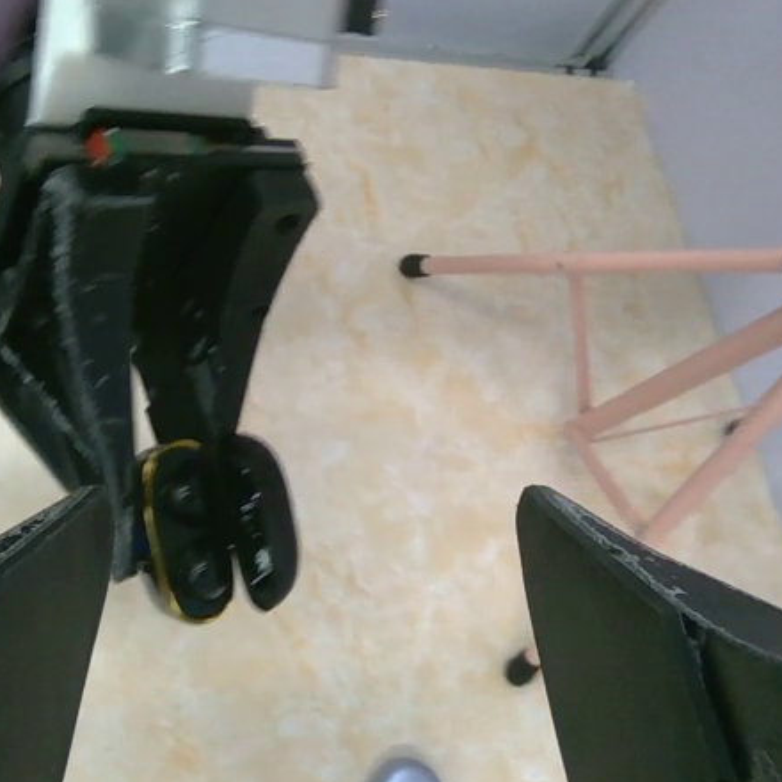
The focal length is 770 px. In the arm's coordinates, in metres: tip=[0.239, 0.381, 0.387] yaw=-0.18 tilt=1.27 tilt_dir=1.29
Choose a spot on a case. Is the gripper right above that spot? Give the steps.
Case: at (196, 539)
Spot straight below the gripper: (132, 644)
Offset right in the picture ≈ -0.010 m (measured parallel to the ground, though from here the point appears right of the landing spot)
Offset up in the picture ≈ 0.008 m
Picture right, in the arm's axes = (cos(yaw), sin(yaw)) = (cos(-0.18), sin(-0.18)) = (0.984, -0.179)
Picture up, in the arm's axes = (-sin(yaw), cos(yaw)) = (0.179, 0.984)
Move = offset right × picture right + offset up × picture up = -0.010 × (0.984, -0.179) + 0.008 × (0.179, 0.984) = (-0.008, 0.010) m
New position = tip + move = (0.239, 0.381) + (-0.008, 0.010) = (0.231, 0.391) m
Length of the move = √((-0.008)² + 0.010²) = 0.013 m
Lined up (within 0.02 m)? 0.013 < 0.02, so yes
